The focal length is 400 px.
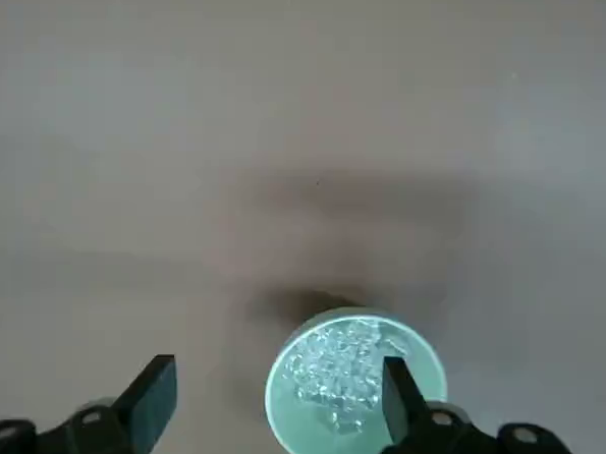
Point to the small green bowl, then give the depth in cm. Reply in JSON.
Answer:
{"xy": [352, 397], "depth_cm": 28.4}

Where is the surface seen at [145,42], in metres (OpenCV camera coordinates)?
(-0.106, -0.124, 0.267)

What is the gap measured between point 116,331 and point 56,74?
188 millimetres

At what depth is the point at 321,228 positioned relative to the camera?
0.292m

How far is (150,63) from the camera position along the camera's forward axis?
0.883 feet

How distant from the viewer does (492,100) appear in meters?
0.281

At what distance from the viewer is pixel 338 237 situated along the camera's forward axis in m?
0.293

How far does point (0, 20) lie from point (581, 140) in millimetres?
409

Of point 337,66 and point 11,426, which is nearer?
point 11,426

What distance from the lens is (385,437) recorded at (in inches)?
10.81

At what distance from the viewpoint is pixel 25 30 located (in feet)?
0.862

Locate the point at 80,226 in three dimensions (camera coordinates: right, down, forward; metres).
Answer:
(-0.161, 0.000, 0.285)

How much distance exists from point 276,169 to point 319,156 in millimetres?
32

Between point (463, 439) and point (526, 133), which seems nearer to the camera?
point (463, 439)

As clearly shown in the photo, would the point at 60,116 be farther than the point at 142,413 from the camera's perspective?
Yes

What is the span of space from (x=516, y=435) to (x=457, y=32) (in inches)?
10.39

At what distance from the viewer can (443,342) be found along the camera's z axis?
1.015 feet

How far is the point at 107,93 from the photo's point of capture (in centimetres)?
27.1
